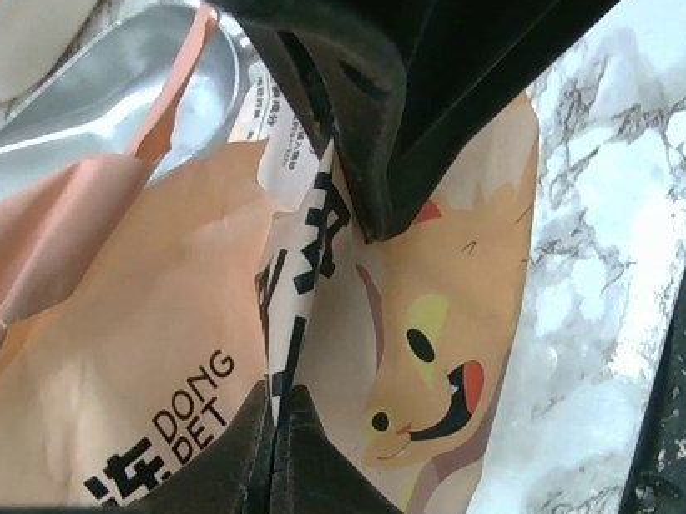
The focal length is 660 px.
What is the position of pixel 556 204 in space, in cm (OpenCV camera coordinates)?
(9.5, -2.3, 29.9)

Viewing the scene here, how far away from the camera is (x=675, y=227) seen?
289 millimetres

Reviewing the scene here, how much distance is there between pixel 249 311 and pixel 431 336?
5.2 centimetres

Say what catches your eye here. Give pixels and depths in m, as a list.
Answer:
- grey metal scoop (114, 87): 0.331 m

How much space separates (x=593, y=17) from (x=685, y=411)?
0.709ft

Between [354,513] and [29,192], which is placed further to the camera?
[29,192]

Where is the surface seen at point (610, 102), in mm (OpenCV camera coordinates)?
(120, -69, 308)

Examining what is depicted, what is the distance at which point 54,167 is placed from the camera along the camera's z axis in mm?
321

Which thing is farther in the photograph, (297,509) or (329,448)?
(329,448)

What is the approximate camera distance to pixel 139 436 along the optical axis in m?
0.12

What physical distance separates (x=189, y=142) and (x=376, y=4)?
26.8 cm

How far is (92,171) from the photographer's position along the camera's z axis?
0.12 metres

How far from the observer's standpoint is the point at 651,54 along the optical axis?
31.1cm

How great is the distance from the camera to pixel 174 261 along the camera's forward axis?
0.476ft

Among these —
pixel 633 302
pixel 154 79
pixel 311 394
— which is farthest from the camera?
pixel 154 79

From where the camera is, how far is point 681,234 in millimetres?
288

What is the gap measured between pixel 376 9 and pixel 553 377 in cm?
23.4

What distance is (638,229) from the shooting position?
11.45 inches
